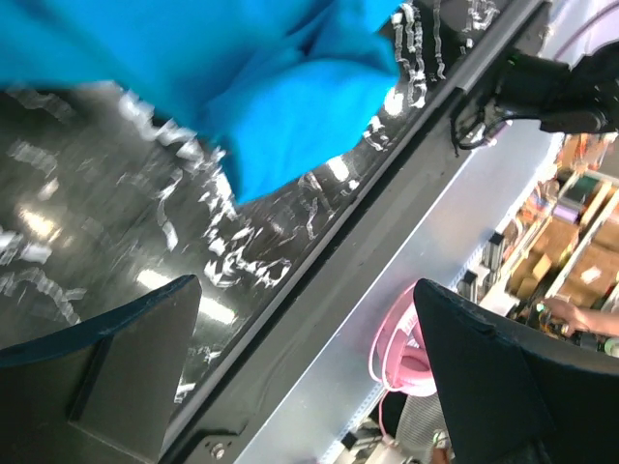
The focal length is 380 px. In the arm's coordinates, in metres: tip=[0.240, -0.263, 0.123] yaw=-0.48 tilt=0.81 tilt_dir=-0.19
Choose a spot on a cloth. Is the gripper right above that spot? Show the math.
Cloth: at (282, 82)
Spot straight below the gripper: (166, 183)
Gap right in the image ≈ 0.038 m
Gap up in the image ≈ 0.058 m
Image right, in the arm's axes = (cos(yaw), sin(yaw)) = (cos(-0.48), sin(-0.48)) = (0.887, -0.462)
Image up, in the arm's axes = (-sin(yaw), cos(yaw)) = (0.462, 0.887)
Move = gap right × image right + gap up × image up = 0.038 × (0.887, -0.462) + 0.058 × (0.462, 0.887) = (0.061, 0.034) m
Target = tip + move = (0.240, -0.263) + (0.061, 0.034) = (0.301, -0.229) m
Distance to move = √(0.061² + 0.034²) = 0.070 m
Lined up (within 0.02 m)? 0.070 ≥ 0.02, so no
